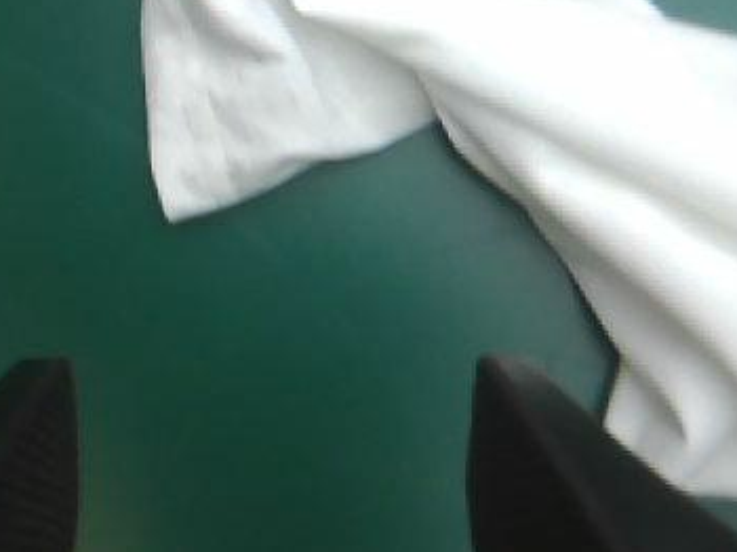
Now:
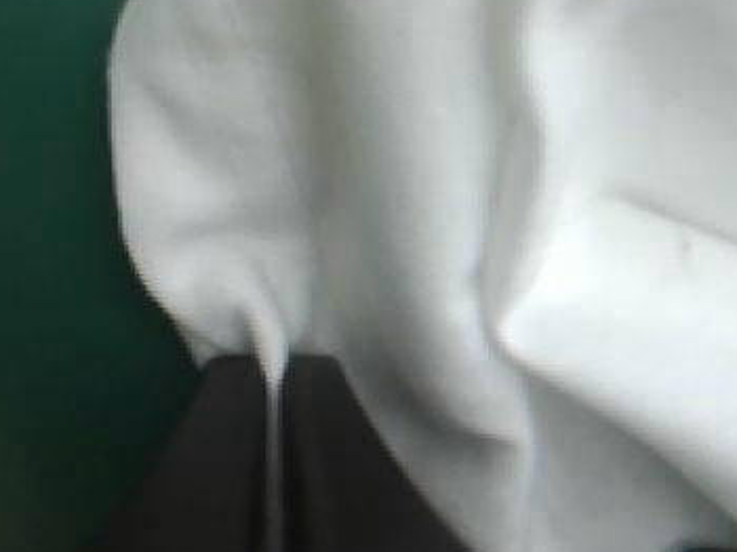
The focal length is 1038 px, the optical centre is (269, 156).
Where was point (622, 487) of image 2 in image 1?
[373, 76]
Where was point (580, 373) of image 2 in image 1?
[333, 16]
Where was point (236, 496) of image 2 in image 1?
on the gripper
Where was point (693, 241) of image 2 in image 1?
out of view
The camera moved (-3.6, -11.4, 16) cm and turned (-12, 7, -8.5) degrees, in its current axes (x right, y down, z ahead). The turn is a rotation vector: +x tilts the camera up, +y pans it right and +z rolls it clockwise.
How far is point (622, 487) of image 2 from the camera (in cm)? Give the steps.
In image 1: (373, 76)
Lens distortion: small
Without the rotation = (373, 76) rotated by (12, -7, 8.5) degrees = (275, -140)
Disparity in y = -140 - 487 = -627 px
Pixels from centre = -140 - 156 = -296 px
Depth = (focal length · move down - pixels from centre · move ahead) / disparity = (1038 · (-11.4) - (-296) · 16) / (-627) = (-11833.2 - (-4736)) / (-627) = -7097.2 / (-627) = 11.3 cm
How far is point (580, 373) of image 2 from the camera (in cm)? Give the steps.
In image 1: (333, 16)
Lens distortion: small
Without the rotation = (333, 16) rotated by (12, -7, 8.5) degrees = (244, -212)
Disparity in y = -212 - 373 = -585 px
Pixels from centre = -212 - 156 = -368 px
Depth = (focal length · move down - pixels from centre · move ahead) / disparity = (1038 · (-11.4) - (-368) · 16) / (-585) = (-11833.2 - (-5888)) / (-585) = -5945.2 / (-585) = 10.2 cm
